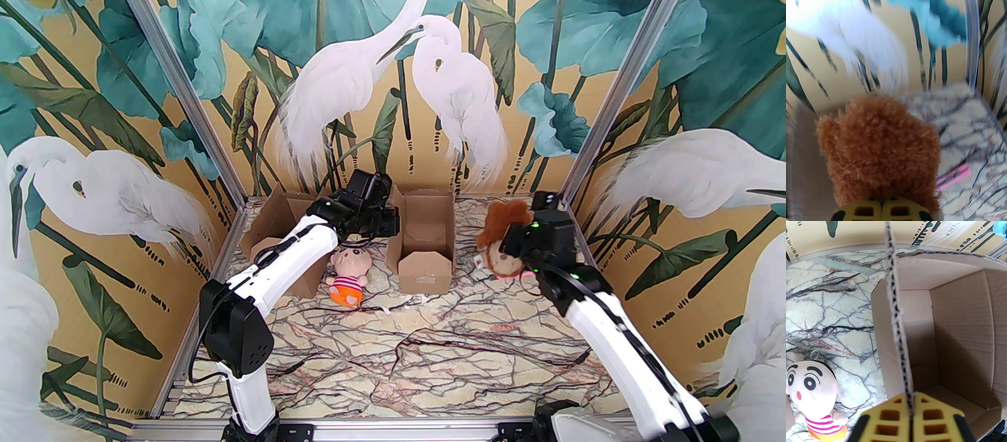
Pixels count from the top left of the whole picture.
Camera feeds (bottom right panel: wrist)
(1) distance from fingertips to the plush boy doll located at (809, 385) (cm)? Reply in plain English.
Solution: Straight-line range from the fingertips to the plush boy doll located at (809, 385): 17 cm.
